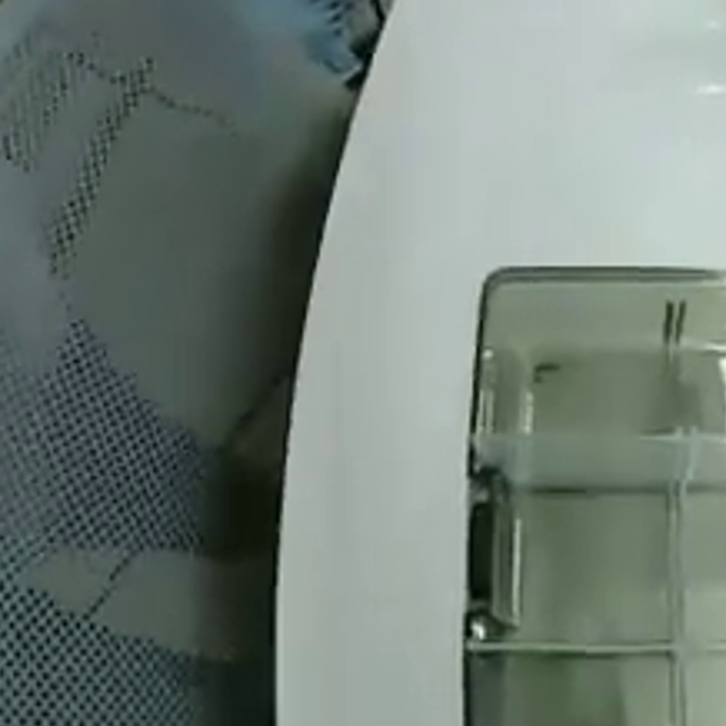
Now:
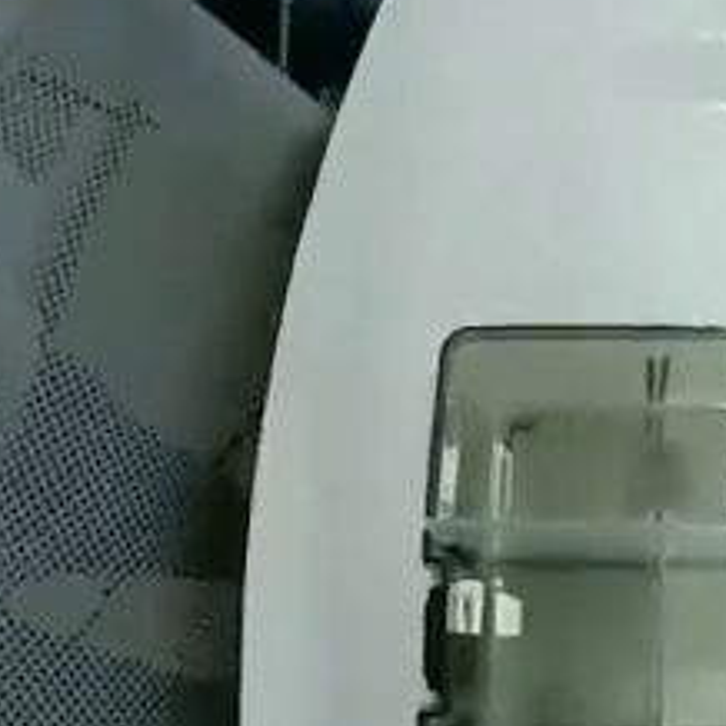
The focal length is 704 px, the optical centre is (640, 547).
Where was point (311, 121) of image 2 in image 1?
[333, 101]
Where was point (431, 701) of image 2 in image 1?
[476, 606]
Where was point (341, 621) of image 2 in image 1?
[377, 554]
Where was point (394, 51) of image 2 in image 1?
[409, 31]
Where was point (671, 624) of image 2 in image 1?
[689, 547]
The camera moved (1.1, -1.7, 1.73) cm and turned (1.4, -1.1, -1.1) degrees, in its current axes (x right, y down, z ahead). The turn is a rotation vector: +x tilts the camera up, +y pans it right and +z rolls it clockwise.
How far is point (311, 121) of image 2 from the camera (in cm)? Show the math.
Match in image 1: (333, 101)
Lens distortion: too large to triangulate
Estimated depth ≈ 24.1 cm
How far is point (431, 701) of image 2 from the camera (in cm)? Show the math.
Match in image 1: (476, 606)
Lens distortion: too large to triangulate
Estimated depth ≈ 16.3 cm
